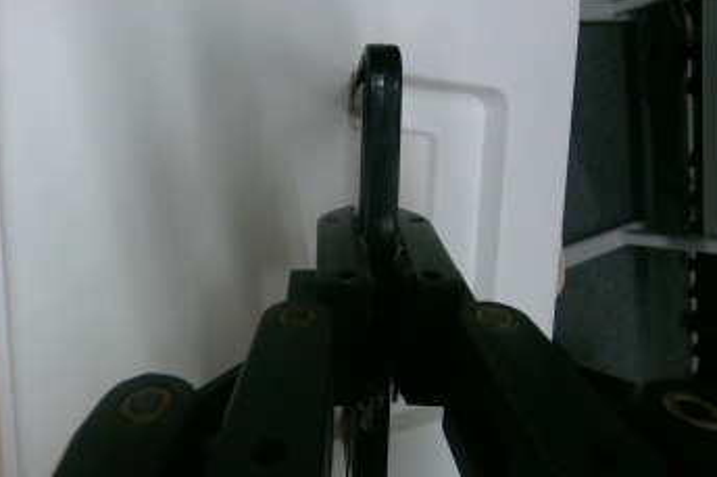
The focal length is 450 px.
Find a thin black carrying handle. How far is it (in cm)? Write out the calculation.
Pixel: (378, 73)
Endpoints: (376, 44), (376, 271)
Size in pixels = 271 - 44 = 227 px
Real size ≈ 4.5 cm
Depth = focal length × real size / size in pixels = 450 × 4.5 / 227 = 8.9 cm
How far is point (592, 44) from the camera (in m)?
1.414
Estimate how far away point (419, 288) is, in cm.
7.6
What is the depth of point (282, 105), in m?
0.174
